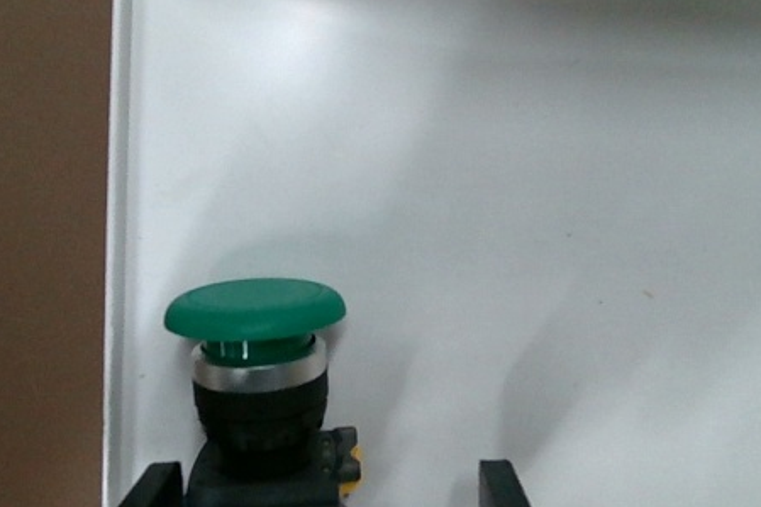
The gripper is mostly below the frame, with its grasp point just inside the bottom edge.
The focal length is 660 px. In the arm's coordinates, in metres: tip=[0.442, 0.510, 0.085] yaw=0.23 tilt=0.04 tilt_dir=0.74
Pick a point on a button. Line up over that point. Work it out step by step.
Button: pixel (256, 346)
Spot straight below the gripper: (330, 483)
Gap right in the picture ≈ -0.014 m
Gap up in the picture ≈ 0.041 m
Picture right, in the arm's axes = (cos(yaw), sin(yaw)) = (cos(0.23), sin(0.23)) = (0.974, 0.228)
Picture up, in the arm's axes = (-sin(yaw), cos(yaw)) = (-0.228, 0.974)
Move = gap right × picture right + gap up × picture up = -0.014 × (0.974, 0.228) + 0.041 × (-0.228, 0.974) = (-0.023, 0.037) m
Target = tip + move = (0.442, 0.510) + (-0.023, 0.037) = (0.419, 0.547) m
Distance to move = √((-0.023)² + 0.037²) = 0.044 m
Already lined up (within 0.02 m)? 0.044 ≥ 0.02, so no
